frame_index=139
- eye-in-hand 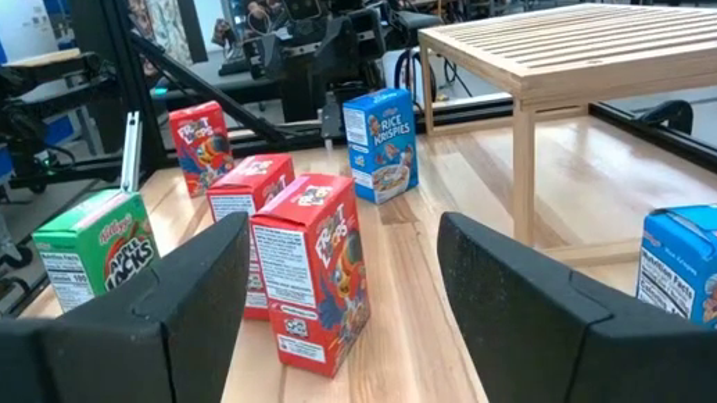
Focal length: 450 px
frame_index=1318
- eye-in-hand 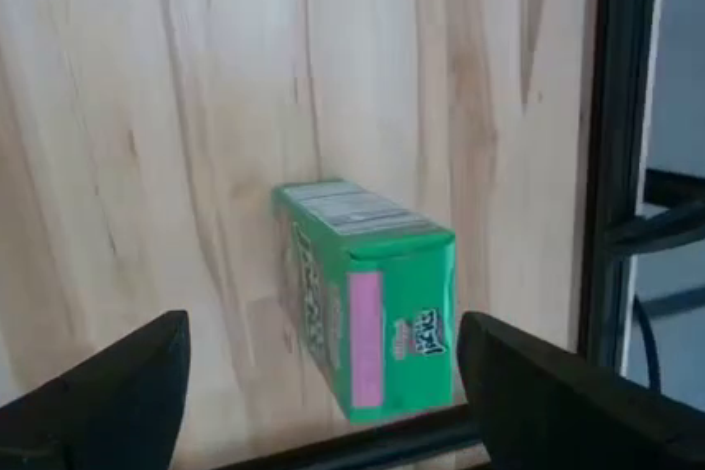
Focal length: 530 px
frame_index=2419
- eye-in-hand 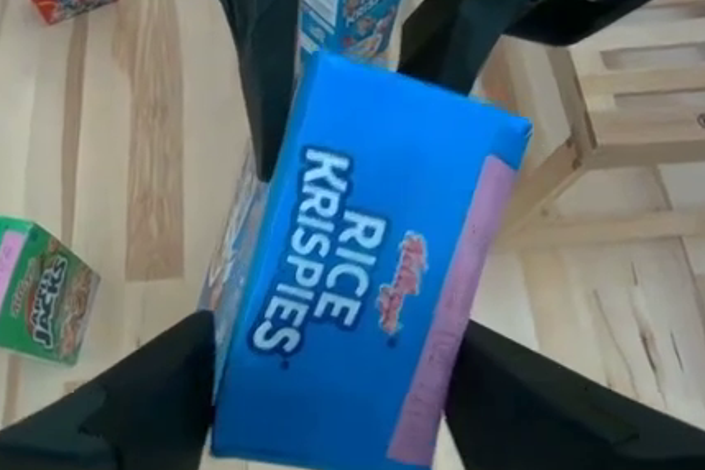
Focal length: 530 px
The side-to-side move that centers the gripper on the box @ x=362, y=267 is 0.004 m to the right.
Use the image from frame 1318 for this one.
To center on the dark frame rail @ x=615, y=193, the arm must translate right.
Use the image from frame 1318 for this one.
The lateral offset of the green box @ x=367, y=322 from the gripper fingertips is 0.021 m to the right.
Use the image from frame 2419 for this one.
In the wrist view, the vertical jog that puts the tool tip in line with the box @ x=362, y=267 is 0.022 m up.
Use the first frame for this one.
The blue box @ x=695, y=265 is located 0.187 m from the end effector's fingertips.
